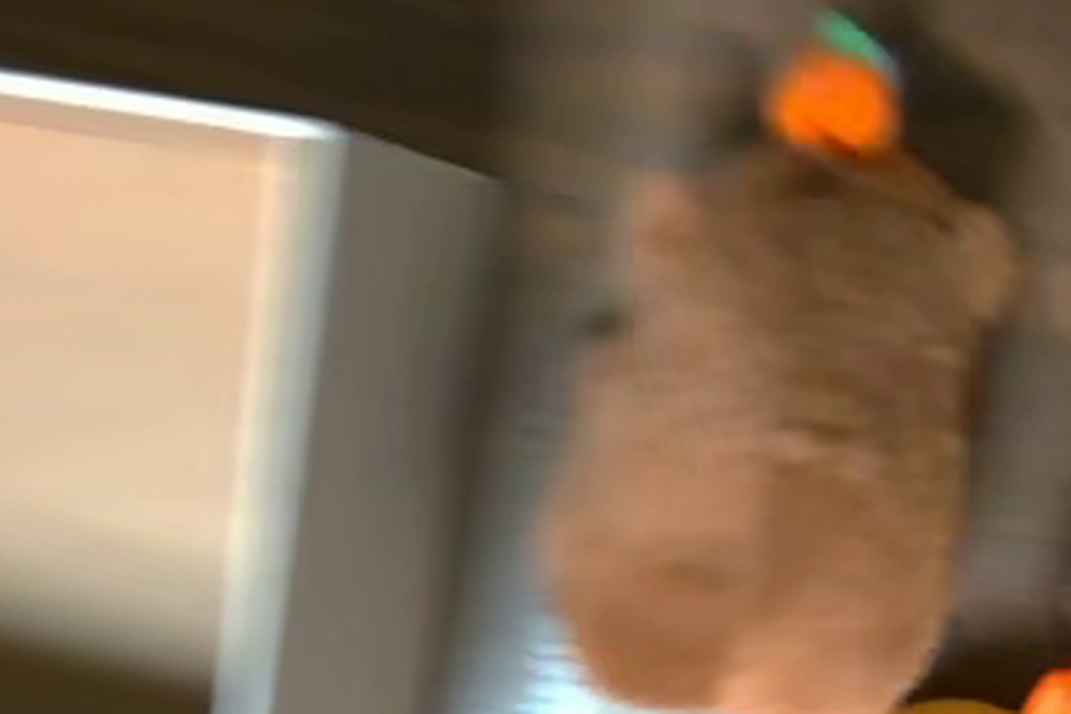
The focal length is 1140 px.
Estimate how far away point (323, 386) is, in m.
0.18
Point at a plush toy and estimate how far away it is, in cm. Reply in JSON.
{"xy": [761, 477], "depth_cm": 17.5}
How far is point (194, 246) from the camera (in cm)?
27.0
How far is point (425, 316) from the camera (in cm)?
22.7
